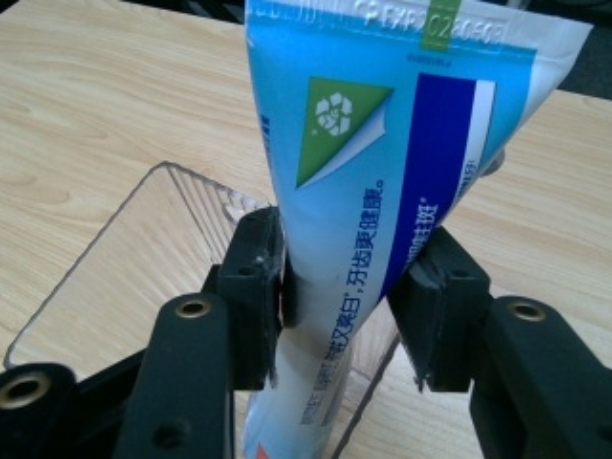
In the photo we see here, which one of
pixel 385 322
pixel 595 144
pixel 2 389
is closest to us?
pixel 2 389

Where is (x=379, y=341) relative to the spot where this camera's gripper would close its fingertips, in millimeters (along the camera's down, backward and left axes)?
(55, -117, -33)

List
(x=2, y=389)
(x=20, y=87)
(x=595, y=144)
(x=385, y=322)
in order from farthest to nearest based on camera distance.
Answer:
(x=20, y=87) > (x=595, y=144) > (x=385, y=322) > (x=2, y=389)

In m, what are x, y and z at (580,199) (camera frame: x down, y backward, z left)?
(-0.019, -0.264, -0.174)

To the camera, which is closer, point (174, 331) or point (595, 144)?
point (174, 331)

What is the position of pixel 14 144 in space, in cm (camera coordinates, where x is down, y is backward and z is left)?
(-7.4, -35.6, 25.4)

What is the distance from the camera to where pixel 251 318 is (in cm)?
7.7

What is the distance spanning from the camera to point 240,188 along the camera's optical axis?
30.3 centimetres

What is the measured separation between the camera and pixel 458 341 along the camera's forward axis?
7.8 centimetres

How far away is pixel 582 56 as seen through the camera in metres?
1.240

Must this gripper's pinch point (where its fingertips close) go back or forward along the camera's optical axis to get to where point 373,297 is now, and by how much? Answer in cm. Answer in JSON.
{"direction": "back", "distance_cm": 3.3}

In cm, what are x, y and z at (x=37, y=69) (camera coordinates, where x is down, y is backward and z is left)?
(-16.2, -41.5, 27.2)

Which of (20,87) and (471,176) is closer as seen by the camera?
(471,176)

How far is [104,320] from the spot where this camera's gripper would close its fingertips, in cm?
10.9

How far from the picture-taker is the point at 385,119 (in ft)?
0.204

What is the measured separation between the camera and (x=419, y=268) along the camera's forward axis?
0.273ft

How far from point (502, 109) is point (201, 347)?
0.057 metres

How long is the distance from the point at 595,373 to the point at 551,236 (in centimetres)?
22.4

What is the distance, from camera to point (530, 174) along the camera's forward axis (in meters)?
0.278

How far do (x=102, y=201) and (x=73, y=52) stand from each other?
218 mm

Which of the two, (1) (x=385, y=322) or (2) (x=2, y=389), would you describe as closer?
(2) (x=2, y=389)

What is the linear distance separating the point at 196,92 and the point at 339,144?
0.337 meters

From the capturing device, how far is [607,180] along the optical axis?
0.884 feet

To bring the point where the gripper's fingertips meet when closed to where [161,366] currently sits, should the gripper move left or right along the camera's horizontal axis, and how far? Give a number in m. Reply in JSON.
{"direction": "left", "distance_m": 0.028}

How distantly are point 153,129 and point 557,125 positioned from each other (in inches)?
12.28

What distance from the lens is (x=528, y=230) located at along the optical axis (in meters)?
0.257

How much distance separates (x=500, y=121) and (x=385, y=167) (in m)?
0.018
